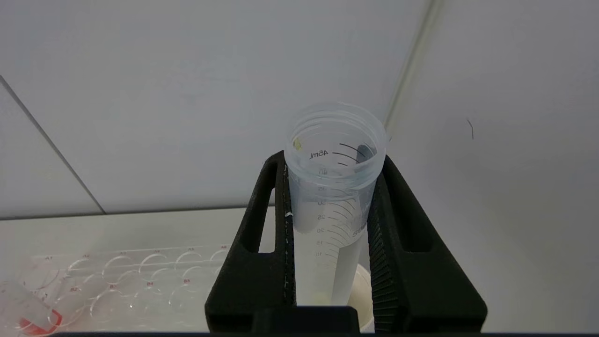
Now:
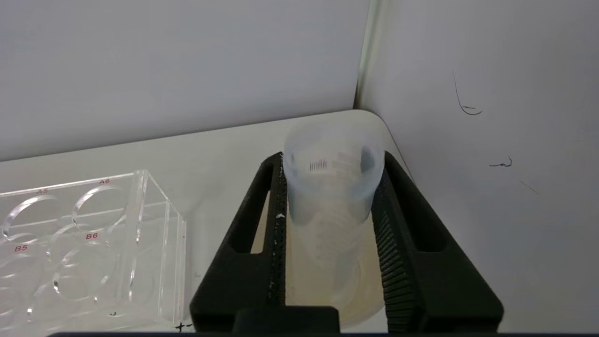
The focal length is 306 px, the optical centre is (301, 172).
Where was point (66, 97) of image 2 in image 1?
[184, 183]
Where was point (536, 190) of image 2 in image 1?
hidden
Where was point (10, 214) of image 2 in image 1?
[175, 262]
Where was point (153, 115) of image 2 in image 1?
[230, 195]
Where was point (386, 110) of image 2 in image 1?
hidden
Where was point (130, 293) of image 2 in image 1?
hidden
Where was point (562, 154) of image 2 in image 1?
hidden
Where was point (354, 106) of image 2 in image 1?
hidden
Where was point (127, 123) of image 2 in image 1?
[212, 198]
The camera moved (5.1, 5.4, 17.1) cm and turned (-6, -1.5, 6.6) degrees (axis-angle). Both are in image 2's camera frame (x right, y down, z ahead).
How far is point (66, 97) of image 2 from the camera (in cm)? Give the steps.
Match in image 1: (184, 183)
Lens distortion: small
Corrected for the turn = (184, 183) rotated by (6, 1.5, -6.6) degrees = (193, 164)
Disparity in x = 193 - 66 = 127 px
Pixels from centre = 193 - 301 = -108 px
Depth = (focal length * move right - pixels from centre * move ahead) / disparity = (306 * 5.1 - (-108) * 17.1) / 127 = (1560.6 - (-1846.8)) / 127 = 3407.4 / 127 = 26.8 cm
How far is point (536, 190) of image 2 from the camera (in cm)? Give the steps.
Match in image 1: hidden, so can't triangulate
Depth: about 14.4 cm
